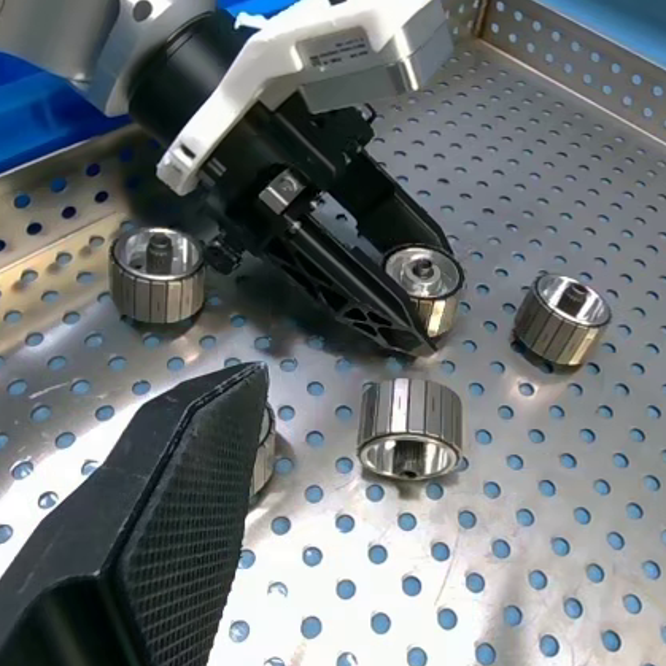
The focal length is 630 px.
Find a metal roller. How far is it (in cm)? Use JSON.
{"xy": [412, 417], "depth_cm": 20.0}
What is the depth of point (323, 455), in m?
0.225
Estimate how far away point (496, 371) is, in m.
0.261
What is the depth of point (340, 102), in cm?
19.7
